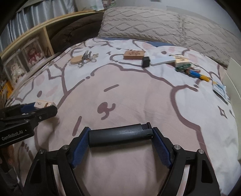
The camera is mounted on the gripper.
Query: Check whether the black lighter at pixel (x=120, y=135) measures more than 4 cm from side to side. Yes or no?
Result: No.
